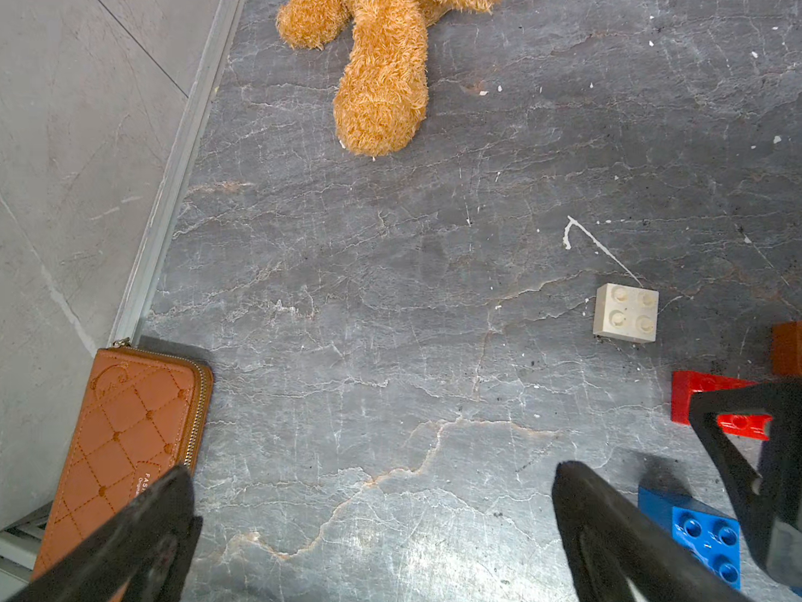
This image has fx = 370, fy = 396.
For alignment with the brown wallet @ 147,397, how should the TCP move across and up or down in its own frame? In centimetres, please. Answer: 17.9cm to the left, 11.3cm down
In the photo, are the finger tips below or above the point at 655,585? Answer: above
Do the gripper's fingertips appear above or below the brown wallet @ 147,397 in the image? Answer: below
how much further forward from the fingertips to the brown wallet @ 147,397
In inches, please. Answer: 6.1in
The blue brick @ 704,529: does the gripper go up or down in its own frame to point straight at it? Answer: down
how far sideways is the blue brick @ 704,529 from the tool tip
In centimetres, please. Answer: 17.5cm to the right
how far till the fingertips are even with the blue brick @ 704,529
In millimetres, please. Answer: 57mm
